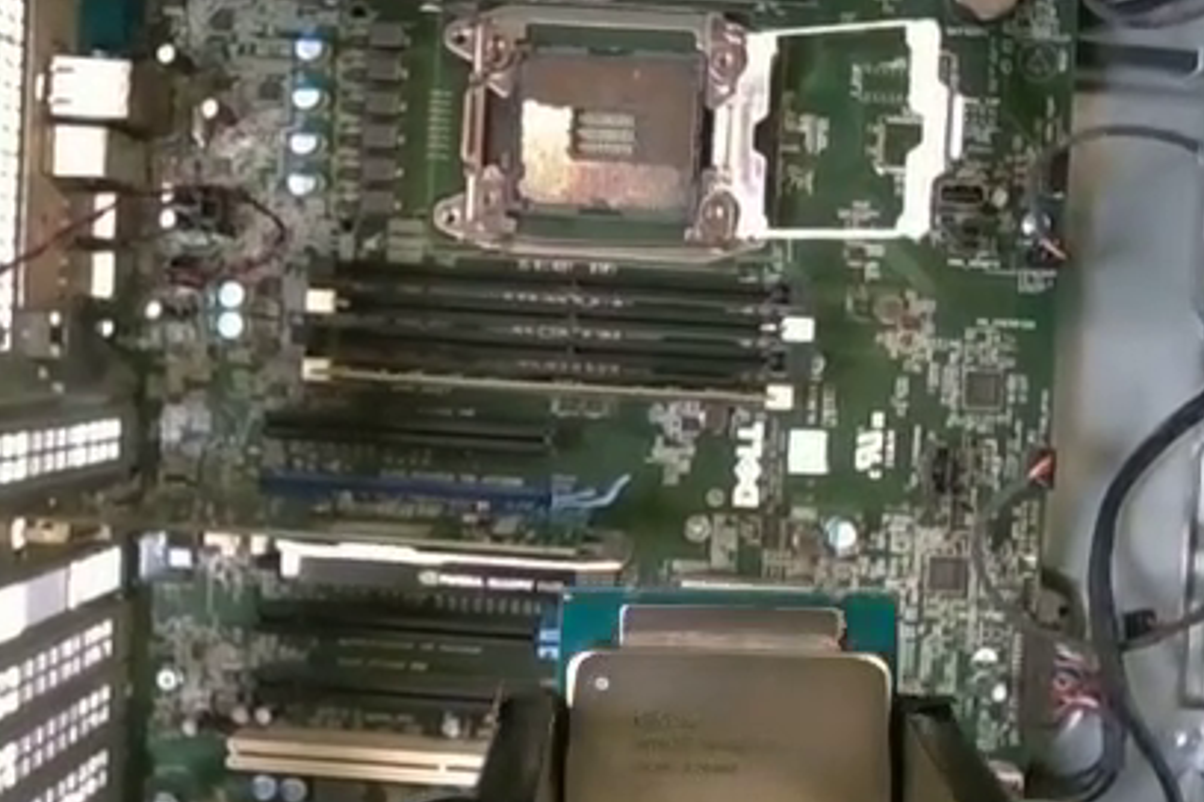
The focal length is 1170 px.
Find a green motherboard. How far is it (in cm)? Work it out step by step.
Pixel: (591, 249)
Endpoints: (143, 327), (1052, 355)
Size in the image = sqrt((1052 - 143)**2 + (355 - 327)**2) = 909 px
Real size ~ 28.5 cm
Distance from the camera = focal length * real size / size in the image = 1170 * 28.5 / 909 = 36.7 cm
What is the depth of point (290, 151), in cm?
36.3
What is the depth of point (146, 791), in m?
0.37
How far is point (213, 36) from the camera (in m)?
0.36
